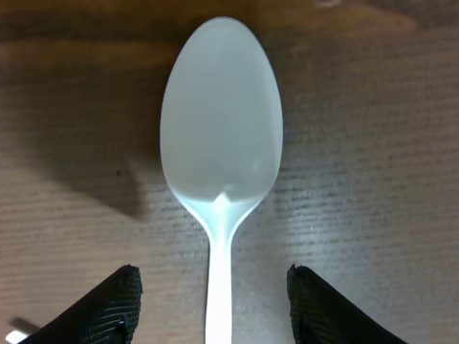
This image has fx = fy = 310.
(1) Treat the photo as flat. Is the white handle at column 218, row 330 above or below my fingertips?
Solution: below
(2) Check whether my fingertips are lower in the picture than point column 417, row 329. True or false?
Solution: false
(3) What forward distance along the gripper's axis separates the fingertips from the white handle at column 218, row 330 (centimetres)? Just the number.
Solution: 2.5
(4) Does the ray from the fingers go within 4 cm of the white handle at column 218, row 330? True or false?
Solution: false
